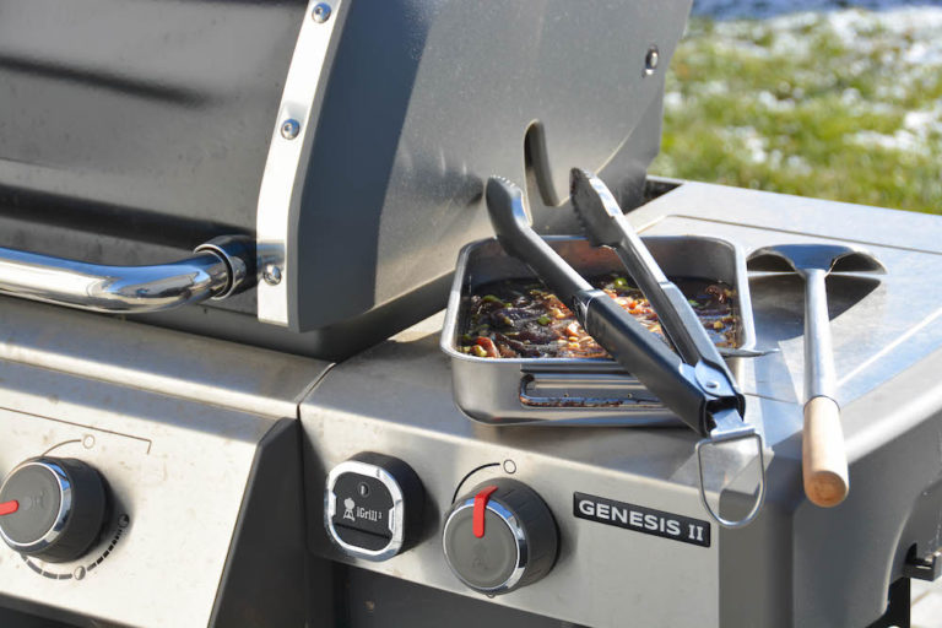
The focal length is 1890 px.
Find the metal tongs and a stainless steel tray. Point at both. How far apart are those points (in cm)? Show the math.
Metal tongs: at (621, 330), depth ~ 128.7 cm
Stainless steel tray: at (575, 375), depth ~ 130.9 cm
Offset across the image ~ 4.3 cm
Depth offset = 130.9 - 128.7 = 2.2 cm
Total distance = sqrt(offset across the image**2 + depth offset**2) = sqrt(4.3**2 + 2.2**2) = 4.8 cm
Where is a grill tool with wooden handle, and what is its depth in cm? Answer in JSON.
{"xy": [818, 359], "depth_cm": 137.9}
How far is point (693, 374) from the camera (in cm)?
125.6
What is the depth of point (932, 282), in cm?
160.4
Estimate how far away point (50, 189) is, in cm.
156.6
